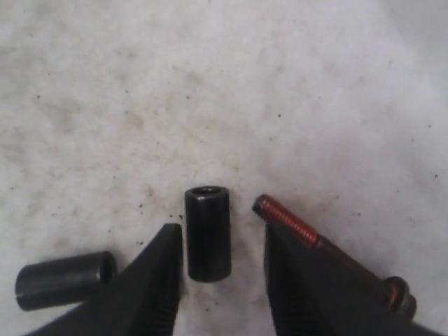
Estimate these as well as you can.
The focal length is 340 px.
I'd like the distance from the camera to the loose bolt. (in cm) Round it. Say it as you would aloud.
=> Fourteen centimetres.
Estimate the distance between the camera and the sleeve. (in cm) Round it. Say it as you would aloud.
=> Thirteen centimetres.
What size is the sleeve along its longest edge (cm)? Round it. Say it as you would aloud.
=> Four centimetres.
